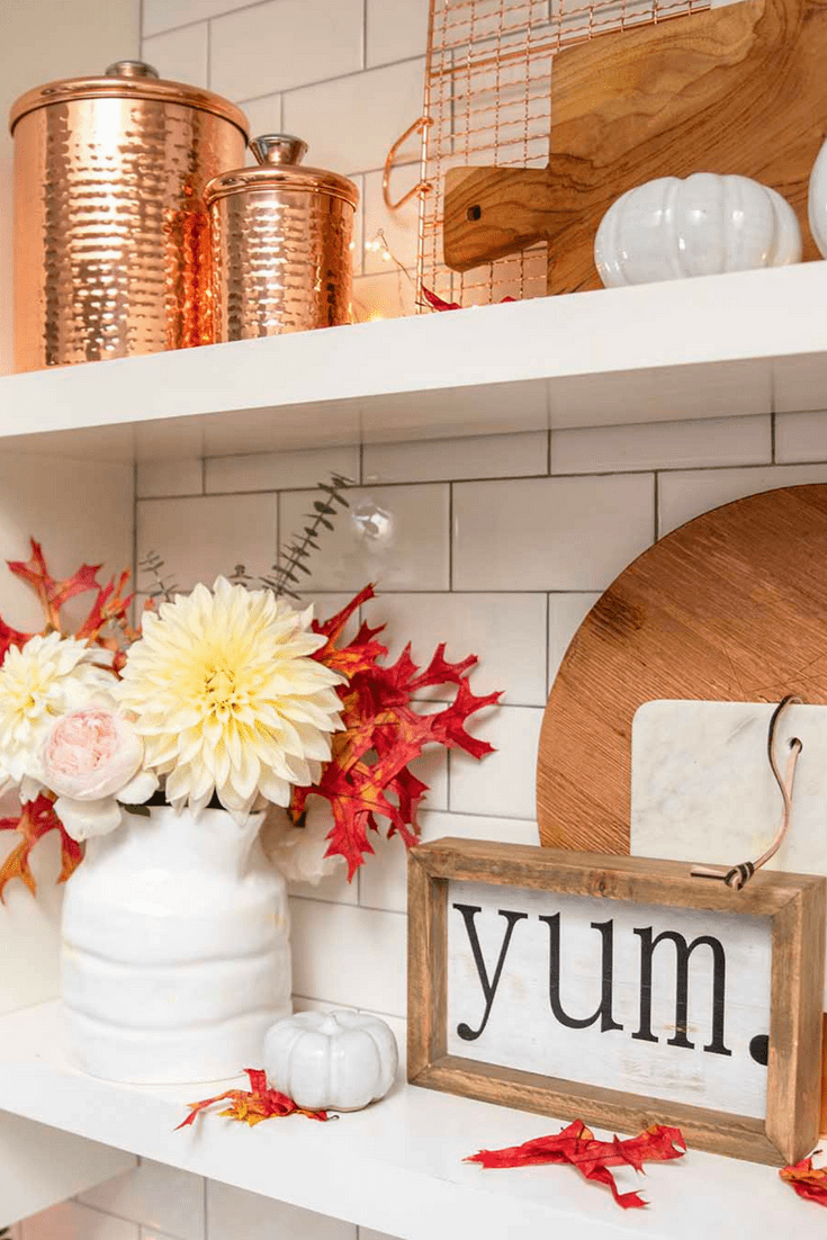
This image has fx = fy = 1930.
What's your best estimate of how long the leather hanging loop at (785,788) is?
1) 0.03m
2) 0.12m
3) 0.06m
2) 0.12m
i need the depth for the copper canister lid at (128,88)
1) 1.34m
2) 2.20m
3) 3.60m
1) 1.34m
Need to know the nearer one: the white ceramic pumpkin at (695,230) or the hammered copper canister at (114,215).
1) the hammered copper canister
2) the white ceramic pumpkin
2) the white ceramic pumpkin
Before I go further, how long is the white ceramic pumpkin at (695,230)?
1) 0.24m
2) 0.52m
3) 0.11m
3) 0.11m
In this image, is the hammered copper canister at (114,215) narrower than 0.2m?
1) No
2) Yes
2) Yes
